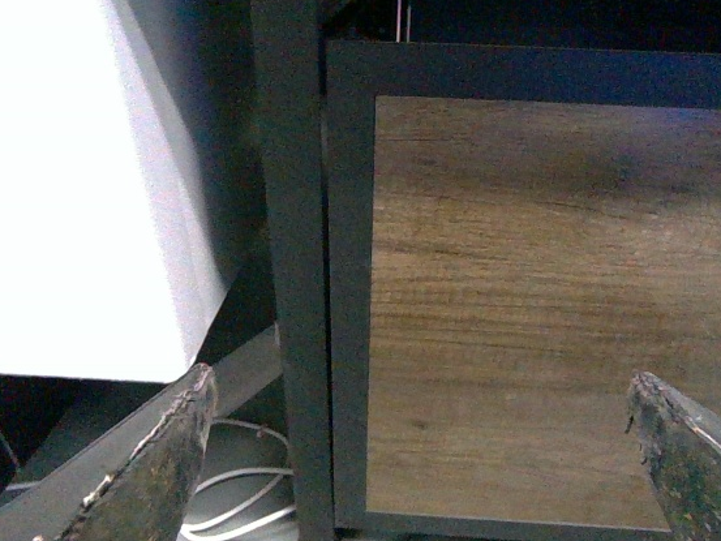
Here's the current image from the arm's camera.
which nearer the surface at column 363, row 132 or the surface at column 676, row 395 = The surface at column 676, row 395
which nearer the surface at column 668, row 475 or the surface at column 712, row 274 = The surface at column 668, row 475
which nearer the surface at column 424, row 171 or the surface at column 252, row 516 = The surface at column 424, row 171
the surface at column 316, row 85 depth from viewpoint = 11.1 inches
